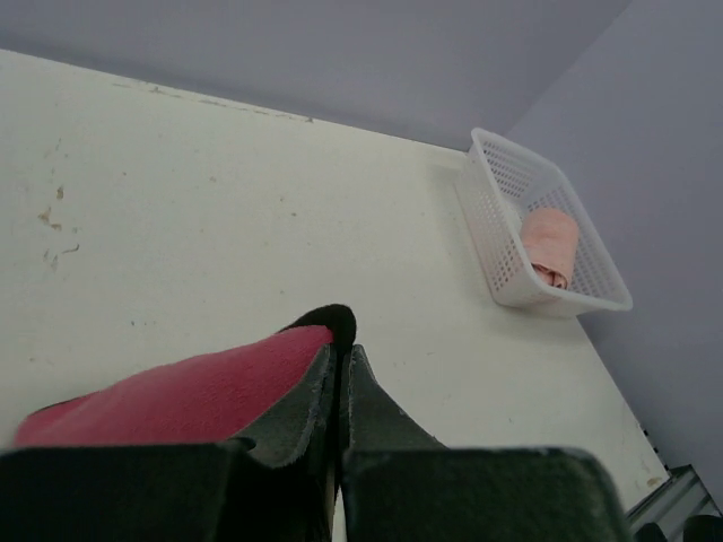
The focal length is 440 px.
[request] what depth is the spot at <27, 306> at
[reply] 0.359 m
[request] what depth is the spot at <582, 333> at
[reply] 0.799 m
[request] what depth is the spot at <55, 383> at
[reply] 0.342 m
[request] what depth is the spot at <238, 311> at
[reply] 0.460 m
[request] what depth is the spot at <449, 424> at
[reply] 0.525 m
